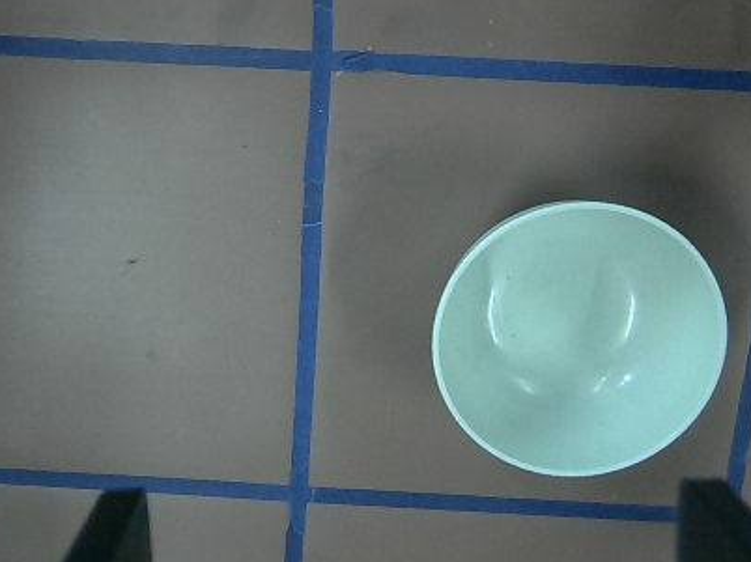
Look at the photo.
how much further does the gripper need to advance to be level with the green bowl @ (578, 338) 0.285 m.
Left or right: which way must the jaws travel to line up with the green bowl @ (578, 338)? Right.
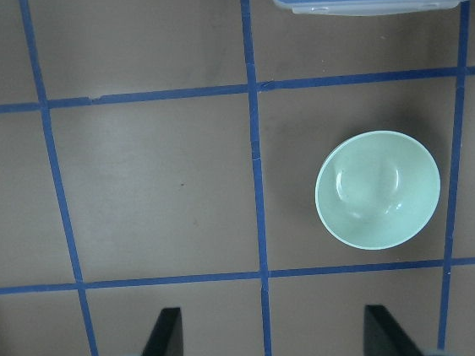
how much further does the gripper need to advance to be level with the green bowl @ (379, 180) 0.315 m.
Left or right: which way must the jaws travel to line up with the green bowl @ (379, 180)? Right.
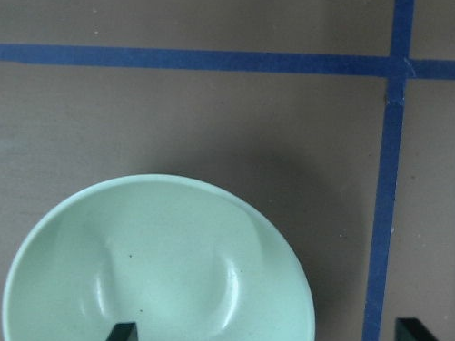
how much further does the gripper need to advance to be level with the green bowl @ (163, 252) 0.068 m.
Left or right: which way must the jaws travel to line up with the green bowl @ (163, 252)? Left.
